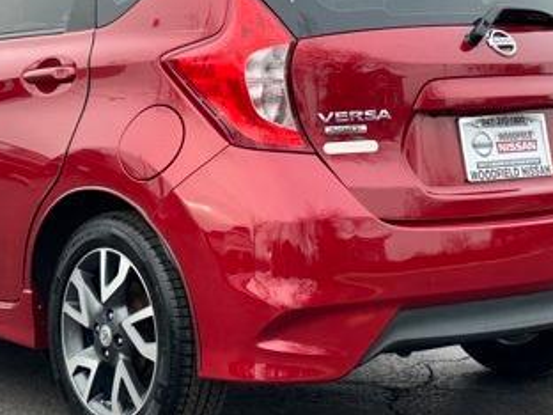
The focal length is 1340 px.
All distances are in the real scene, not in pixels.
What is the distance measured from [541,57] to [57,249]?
5.13ft

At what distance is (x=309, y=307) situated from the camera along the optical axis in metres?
3.45

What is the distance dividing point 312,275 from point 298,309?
0.09m

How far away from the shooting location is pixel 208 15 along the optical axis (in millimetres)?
3661

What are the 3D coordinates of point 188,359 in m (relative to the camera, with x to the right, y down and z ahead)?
(-0.24, 0.41, 3.63)

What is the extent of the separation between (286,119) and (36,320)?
3.82ft

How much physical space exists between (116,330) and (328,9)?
1.10 m

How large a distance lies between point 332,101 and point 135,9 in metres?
0.74

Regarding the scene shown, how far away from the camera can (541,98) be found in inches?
152

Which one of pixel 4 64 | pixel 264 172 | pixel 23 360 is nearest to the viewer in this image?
pixel 264 172

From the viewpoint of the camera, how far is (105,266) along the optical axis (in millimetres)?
3848

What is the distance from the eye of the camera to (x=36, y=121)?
404cm

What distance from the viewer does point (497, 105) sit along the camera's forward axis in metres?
3.74

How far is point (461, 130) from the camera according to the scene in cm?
370

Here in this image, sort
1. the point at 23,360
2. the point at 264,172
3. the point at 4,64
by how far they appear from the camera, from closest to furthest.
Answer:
1. the point at 264,172
2. the point at 4,64
3. the point at 23,360

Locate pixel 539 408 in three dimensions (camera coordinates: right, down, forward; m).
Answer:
(0.86, 0.66, 4.48)

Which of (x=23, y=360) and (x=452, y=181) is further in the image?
(x=23, y=360)

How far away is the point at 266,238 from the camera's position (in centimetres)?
345

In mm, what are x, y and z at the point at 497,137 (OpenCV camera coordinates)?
(614, -196, 3764)

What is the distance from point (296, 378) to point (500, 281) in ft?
2.04

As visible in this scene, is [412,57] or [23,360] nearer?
[412,57]

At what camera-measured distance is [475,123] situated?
3727 millimetres

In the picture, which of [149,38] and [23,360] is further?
[23,360]
